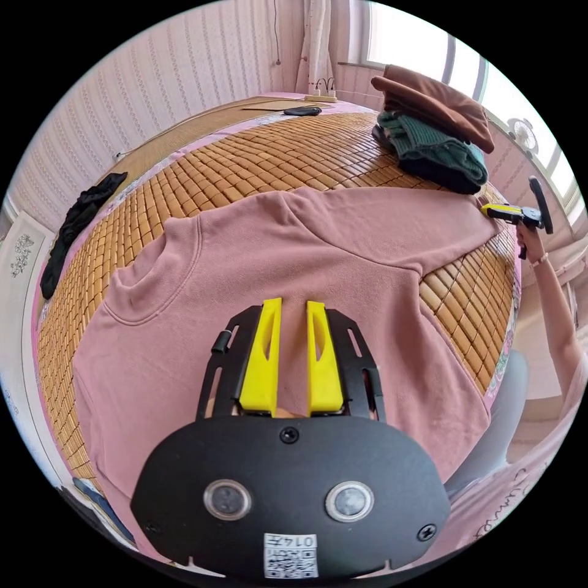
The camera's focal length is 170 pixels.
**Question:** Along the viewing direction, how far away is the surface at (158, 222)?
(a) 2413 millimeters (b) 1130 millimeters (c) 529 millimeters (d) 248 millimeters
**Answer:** d

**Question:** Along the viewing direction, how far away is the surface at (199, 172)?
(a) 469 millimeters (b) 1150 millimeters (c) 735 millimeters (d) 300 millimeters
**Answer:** d

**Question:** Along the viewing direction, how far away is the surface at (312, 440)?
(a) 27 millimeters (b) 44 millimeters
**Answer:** b

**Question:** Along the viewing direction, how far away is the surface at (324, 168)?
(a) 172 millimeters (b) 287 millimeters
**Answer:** b

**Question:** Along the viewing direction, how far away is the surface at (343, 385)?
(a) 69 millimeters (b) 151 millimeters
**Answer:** a

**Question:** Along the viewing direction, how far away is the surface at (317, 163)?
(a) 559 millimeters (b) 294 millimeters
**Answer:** b

